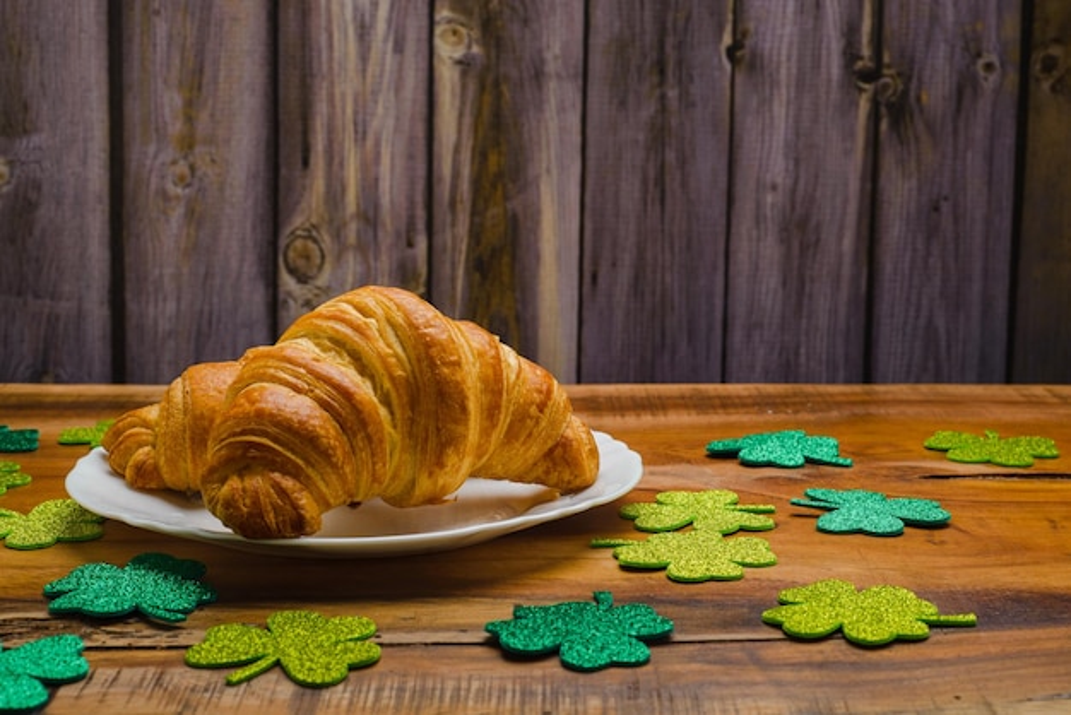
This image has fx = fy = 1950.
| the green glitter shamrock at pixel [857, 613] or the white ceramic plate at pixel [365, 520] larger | The white ceramic plate. |
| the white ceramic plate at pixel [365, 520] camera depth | 71.0 centimeters. |
